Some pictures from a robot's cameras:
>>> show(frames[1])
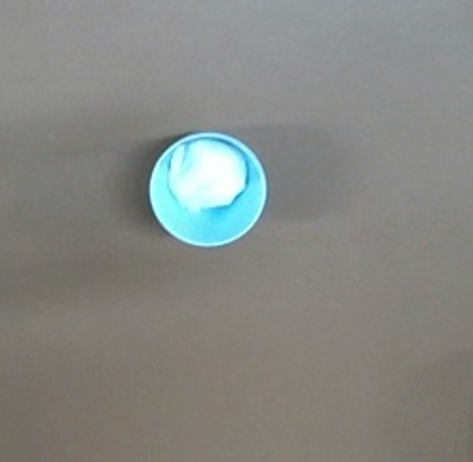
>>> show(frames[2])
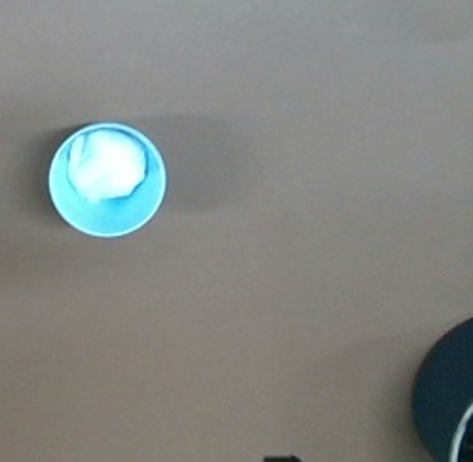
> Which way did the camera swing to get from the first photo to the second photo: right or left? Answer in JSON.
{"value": "right"}
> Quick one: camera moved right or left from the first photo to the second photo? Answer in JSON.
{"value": "right"}
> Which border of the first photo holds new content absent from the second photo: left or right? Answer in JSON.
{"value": "left"}
